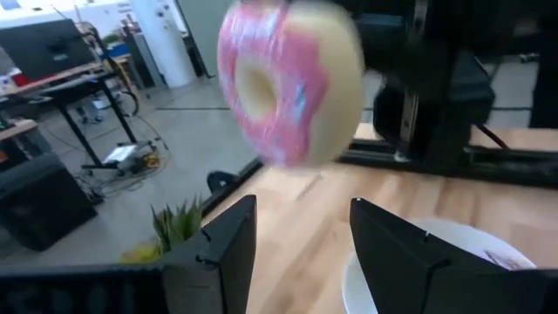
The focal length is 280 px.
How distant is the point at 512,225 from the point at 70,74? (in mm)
approx. 3266 mm
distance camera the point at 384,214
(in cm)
approx. 9.0 cm
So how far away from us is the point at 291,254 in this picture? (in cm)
approx. 44.5 cm
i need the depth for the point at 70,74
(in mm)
approx. 2568 mm
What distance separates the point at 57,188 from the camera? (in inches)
approx. 88.3 in
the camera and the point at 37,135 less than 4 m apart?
yes
